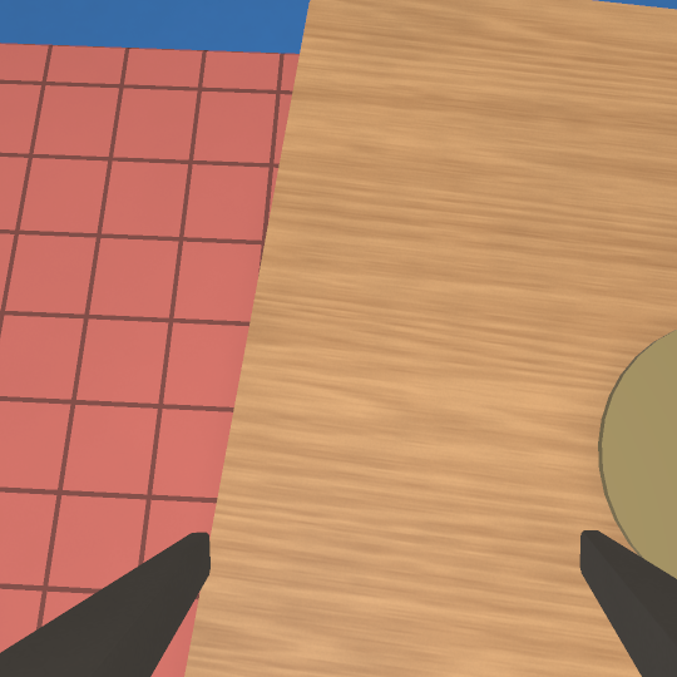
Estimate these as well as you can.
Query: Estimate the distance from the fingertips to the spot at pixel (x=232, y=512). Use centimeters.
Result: ~8.4 centimeters.
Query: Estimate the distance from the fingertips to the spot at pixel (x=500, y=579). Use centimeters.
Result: ~7.3 centimeters.
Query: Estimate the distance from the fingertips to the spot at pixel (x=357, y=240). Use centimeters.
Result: ~11.9 centimeters.
